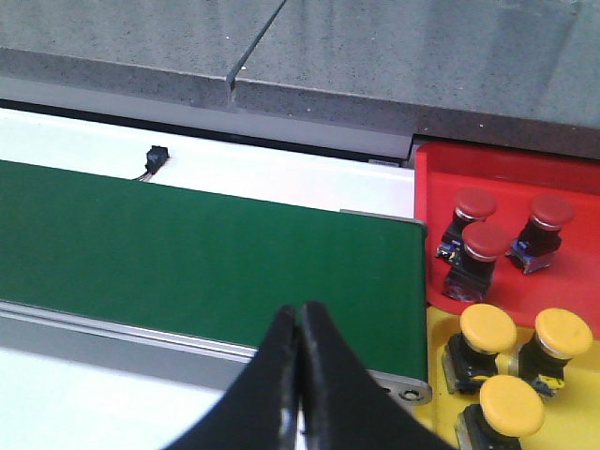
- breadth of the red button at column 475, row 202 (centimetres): 3.5
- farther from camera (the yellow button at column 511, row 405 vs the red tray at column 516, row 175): red tray
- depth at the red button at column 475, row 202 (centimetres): 41.9
